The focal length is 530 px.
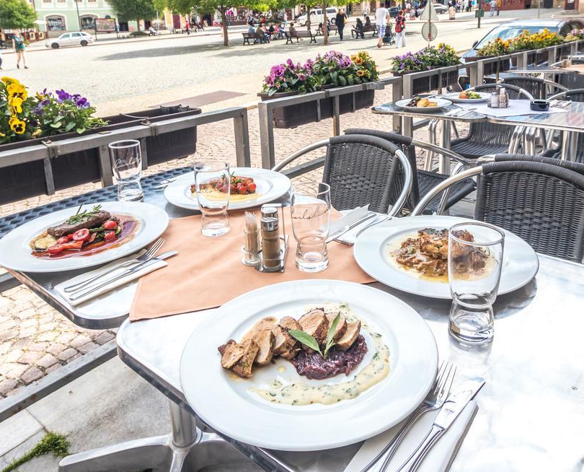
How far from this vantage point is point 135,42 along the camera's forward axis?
1527 inches

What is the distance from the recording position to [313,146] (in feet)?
8.84

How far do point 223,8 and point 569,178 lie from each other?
31419 mm

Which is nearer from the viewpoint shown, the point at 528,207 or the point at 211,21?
the point at 528,207

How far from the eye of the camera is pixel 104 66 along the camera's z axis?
21.1m

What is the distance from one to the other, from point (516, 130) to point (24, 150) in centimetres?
350

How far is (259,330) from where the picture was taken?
1.07 m

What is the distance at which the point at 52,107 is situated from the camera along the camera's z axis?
8.24 ft

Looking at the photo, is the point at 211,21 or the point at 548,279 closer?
the point at 548,279

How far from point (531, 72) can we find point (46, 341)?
18.0 feet

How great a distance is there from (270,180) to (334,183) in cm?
75

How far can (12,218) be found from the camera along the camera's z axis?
186 centimetres

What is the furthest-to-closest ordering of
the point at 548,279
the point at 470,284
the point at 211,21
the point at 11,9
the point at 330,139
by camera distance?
1. the point at 211,21
2. the point at 11,9
3. the point at 330,139
4. the point at 548,279
5. the point at 470,284

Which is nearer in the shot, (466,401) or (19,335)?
(466,401)

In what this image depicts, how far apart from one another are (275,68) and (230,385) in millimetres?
3060

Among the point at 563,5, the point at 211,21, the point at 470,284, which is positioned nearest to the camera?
the point at 470,284

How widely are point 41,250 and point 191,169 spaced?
1015 millimetres

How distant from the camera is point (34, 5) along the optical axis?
6013cm

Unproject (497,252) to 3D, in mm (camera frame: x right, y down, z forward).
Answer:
(416, 32, 1066)

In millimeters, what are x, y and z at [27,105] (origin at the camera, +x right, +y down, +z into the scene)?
(-1217, -604, 2455)

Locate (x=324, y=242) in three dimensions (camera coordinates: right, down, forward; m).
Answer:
(0.09, 0.02, 1.42)

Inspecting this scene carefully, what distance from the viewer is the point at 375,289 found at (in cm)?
123

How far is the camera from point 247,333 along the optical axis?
108 centimetres
